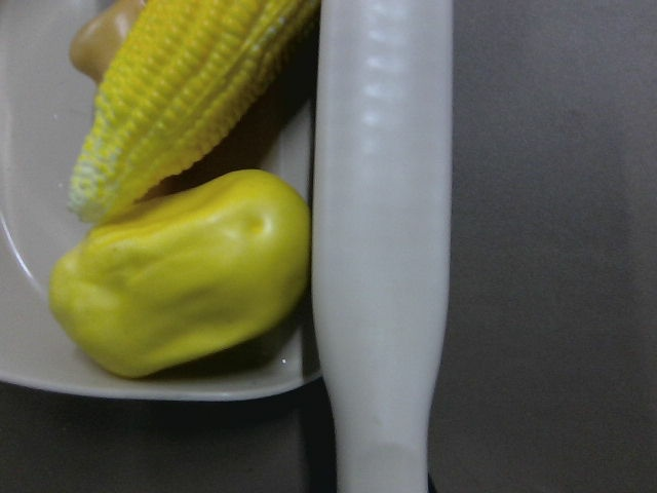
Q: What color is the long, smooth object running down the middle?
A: The long, smooth object is white.
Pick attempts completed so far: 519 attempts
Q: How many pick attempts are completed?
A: So far, 519 attempts have been completed.
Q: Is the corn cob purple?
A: No, the corn cob is yellow.
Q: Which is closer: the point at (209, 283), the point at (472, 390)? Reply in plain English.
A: The point at (209, 283) is nearer the lens.
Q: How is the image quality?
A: Dim, grainy and slightly soft
